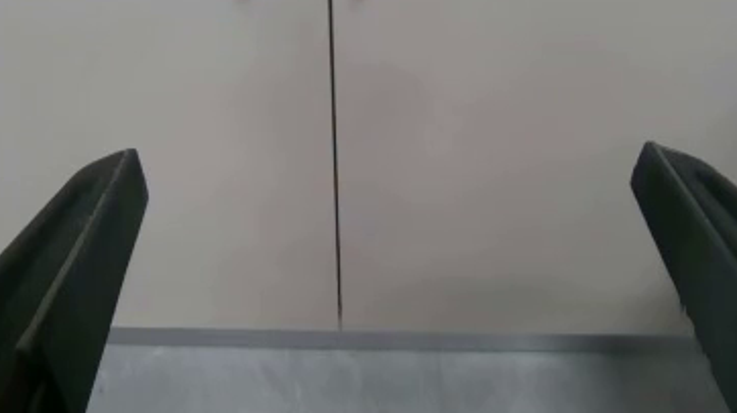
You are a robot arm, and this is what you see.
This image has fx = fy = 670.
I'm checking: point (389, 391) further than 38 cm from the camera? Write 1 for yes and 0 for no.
1
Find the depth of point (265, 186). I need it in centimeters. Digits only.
62.9
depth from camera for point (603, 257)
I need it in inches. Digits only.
26.3
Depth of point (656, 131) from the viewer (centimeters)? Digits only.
57.3
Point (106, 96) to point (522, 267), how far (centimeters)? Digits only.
43.1
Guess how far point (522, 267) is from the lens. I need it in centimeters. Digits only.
68.5
